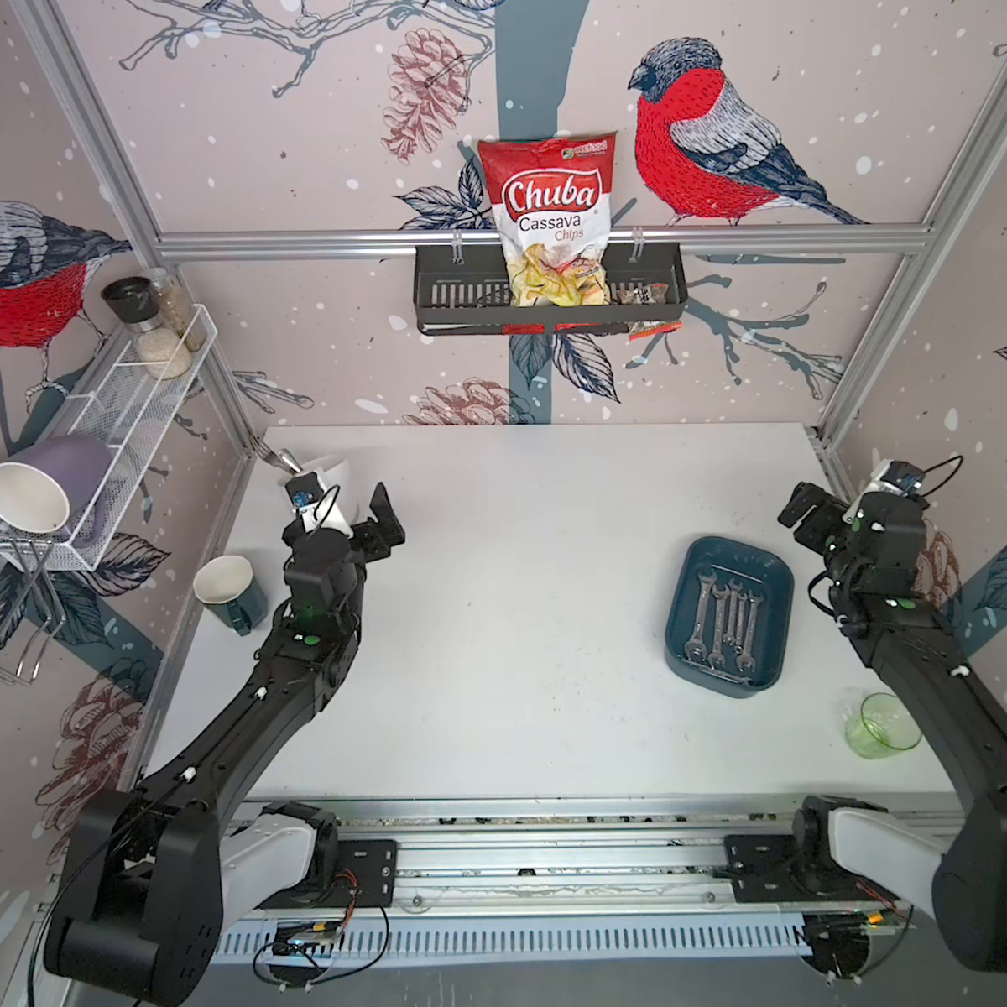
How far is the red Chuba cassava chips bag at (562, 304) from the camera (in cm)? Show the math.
Opposite edges: (514, 304), (611, 303)
True size: about 14.1 cm
Size in pixels = sqrt((611 - 514)^2 + (304 - 303)^2) = 97 px
Focal length: about 610 px
Depth = focal length * true size / size in pixels = 610 * 14.1 / 97 = 88.7 cm
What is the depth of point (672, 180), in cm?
91.9
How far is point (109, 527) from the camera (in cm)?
69.8
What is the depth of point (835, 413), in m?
1.219
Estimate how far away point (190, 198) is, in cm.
90.9
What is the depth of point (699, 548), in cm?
99.7
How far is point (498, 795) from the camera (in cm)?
82.6
